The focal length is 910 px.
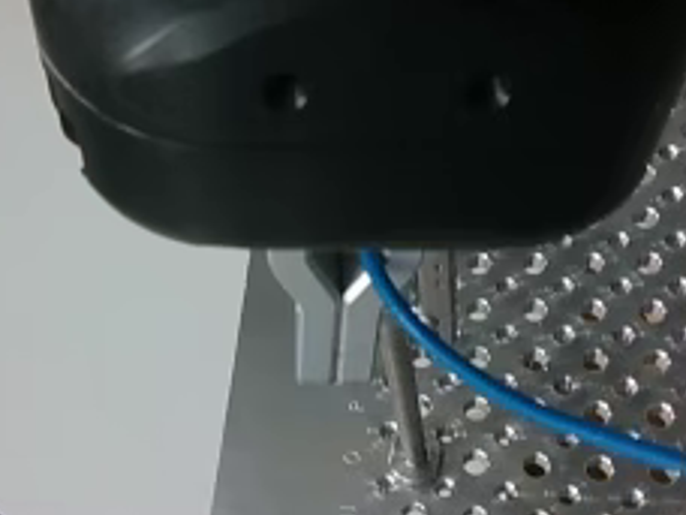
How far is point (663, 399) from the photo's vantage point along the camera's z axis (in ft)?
1.052

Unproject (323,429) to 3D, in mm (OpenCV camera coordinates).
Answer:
(-7, 63, 331)

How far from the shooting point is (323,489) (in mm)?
319

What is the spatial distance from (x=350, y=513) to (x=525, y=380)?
0.078 m

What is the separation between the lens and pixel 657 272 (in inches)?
13.63

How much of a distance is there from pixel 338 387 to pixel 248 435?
1.50 inches

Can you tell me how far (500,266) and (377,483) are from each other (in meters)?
0.097

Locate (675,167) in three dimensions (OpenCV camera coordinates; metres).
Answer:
(0.127, -0.034, 0.368)

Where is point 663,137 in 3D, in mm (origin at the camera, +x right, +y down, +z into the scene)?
(125, -47, 376)

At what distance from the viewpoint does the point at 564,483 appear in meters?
0.310

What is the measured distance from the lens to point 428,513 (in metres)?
0.310

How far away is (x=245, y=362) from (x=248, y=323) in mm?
17

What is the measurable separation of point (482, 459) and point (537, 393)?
3.1 cm

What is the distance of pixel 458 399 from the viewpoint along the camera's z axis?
1.082 feet

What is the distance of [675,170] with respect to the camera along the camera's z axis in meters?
0.367

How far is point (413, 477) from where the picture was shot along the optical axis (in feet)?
1.039

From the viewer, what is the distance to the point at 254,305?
36.2 centimetres
